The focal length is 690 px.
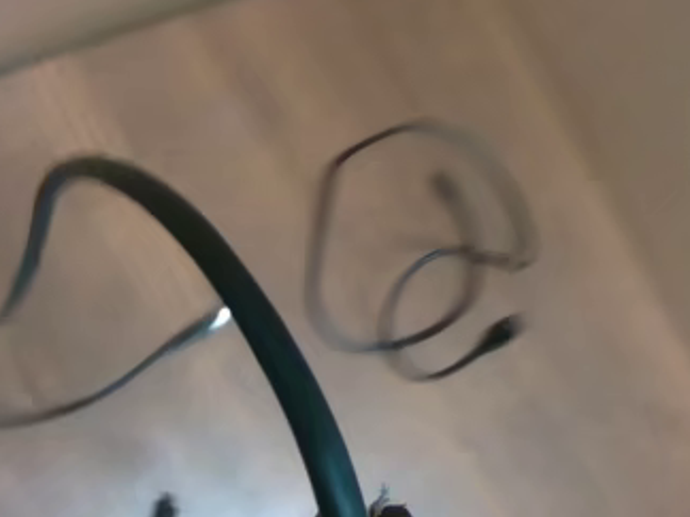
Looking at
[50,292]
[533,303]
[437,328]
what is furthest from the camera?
[533,303]

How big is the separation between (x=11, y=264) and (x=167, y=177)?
0.119m

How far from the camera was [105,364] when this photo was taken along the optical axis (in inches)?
18.25

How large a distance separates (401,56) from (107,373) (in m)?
0.353

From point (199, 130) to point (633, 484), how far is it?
47.1 centimetres

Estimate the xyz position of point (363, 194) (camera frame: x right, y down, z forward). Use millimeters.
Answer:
(15, -51, 559)

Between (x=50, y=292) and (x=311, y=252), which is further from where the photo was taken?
(x=311, y=252)

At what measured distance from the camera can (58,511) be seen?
43.4 cm

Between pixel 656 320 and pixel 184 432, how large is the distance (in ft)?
1.452

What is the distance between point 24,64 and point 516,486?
1.588 feet

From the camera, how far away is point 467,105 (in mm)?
616

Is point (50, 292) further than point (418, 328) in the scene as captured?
No

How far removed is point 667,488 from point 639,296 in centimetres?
17.6

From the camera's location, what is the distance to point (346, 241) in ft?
1.791

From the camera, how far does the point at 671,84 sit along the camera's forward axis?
54.6 cm

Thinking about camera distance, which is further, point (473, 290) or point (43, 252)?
point (473, 290)

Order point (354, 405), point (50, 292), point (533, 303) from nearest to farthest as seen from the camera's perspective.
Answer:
point (50, 292), point (354, 405), point (533, 303)

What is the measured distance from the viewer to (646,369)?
2.040ft

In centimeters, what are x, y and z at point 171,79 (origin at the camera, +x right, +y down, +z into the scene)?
(-12.8, -13.2, 52.5)

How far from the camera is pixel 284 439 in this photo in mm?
493

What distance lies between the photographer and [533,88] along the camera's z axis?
647 mm

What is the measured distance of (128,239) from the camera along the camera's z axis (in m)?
0.487

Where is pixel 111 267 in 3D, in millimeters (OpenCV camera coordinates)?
(-158, 6, 479)
